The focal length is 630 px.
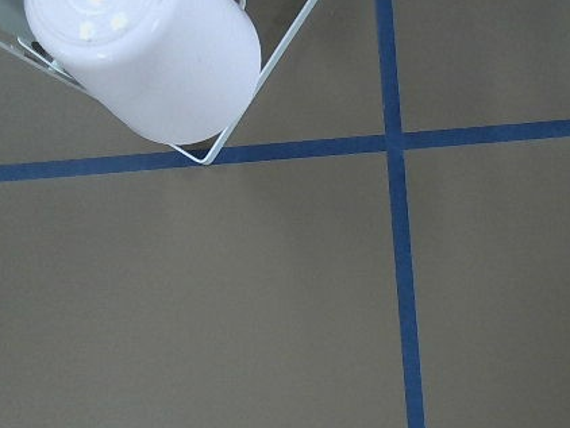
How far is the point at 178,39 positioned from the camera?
22.3 cm

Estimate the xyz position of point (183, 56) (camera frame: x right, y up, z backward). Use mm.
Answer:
(-37, 57, -230)

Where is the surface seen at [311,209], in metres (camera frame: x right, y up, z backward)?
(0.016, 0.002, -0.370)

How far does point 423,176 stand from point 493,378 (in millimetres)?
124

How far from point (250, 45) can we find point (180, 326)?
0.588ft

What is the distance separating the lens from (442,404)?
0.36 meters

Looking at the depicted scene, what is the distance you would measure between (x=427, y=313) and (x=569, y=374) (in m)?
0.09

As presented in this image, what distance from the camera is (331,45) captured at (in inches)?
14.59

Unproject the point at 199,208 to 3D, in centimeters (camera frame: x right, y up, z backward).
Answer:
(-5.1, 0.3, -37.6)

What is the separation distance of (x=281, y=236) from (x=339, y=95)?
9.0cm

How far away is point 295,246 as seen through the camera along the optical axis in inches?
14.58

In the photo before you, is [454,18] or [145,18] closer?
[145,18]

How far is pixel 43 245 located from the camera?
0.39 m

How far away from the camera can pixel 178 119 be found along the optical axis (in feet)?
0.87

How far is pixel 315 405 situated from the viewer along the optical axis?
14.47 inches

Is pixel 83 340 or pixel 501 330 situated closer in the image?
pixel 501 330

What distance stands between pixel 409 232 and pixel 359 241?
0.03 m

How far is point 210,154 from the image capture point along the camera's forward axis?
0.36 metres

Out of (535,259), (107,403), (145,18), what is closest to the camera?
(145,18)

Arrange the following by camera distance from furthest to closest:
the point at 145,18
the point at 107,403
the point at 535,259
1. the point at 107,403
2. the point at 535,259
3. the point at 145,18

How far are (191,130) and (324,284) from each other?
0.14 meters

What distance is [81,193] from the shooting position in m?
0.38

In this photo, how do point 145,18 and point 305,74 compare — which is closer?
point 145,18
